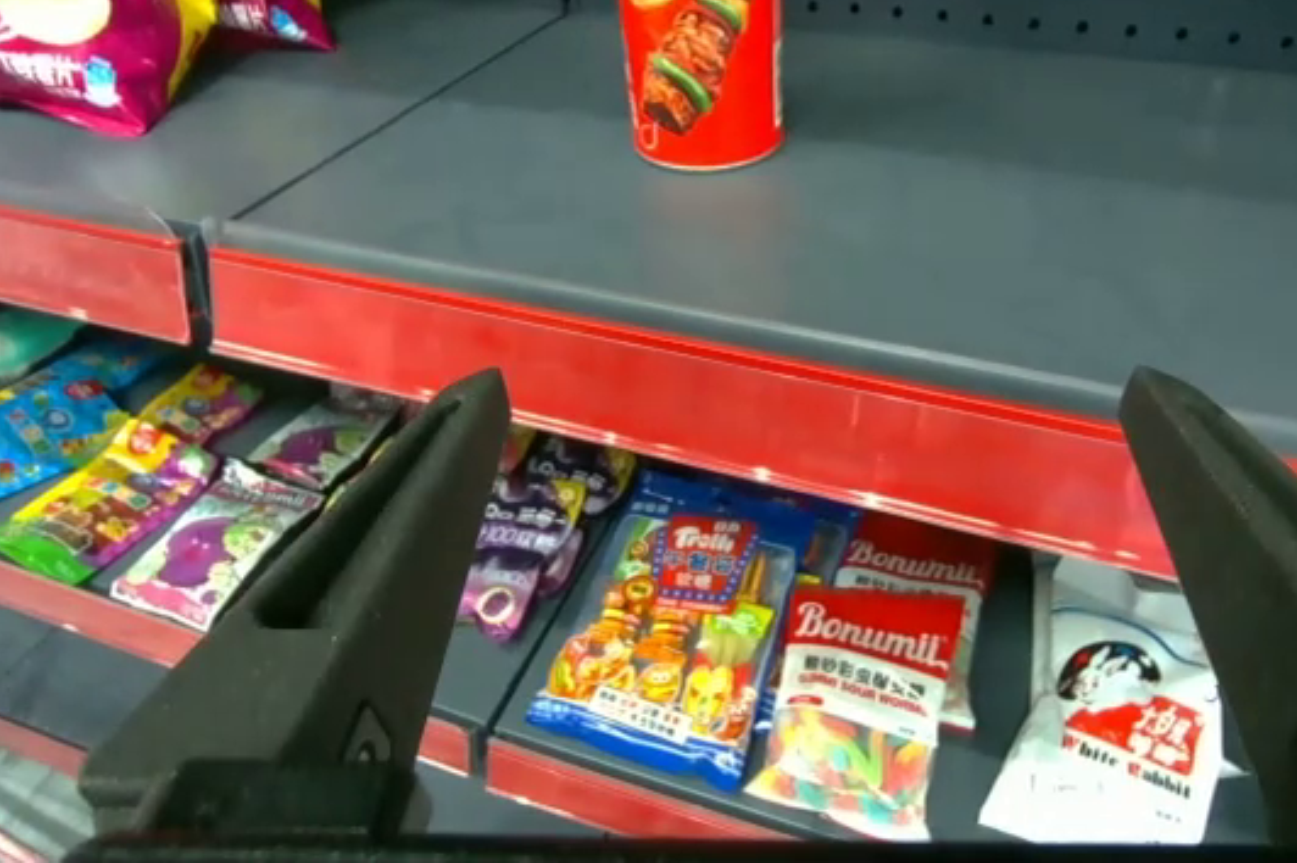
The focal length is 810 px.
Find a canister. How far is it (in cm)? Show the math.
Pixel: (700, 76)
Opposite edges: (627, 78), (778, 78)
Size in the image = 778 − 627 = 151 px
True size ≈ 5.9 cm
Distance from the camera = focal length × true size / size in the image = 810 × 5.9 / 151 = 31.6 cm
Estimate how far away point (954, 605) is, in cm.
62.6
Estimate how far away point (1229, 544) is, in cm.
9.3
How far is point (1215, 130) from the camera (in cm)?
35.9
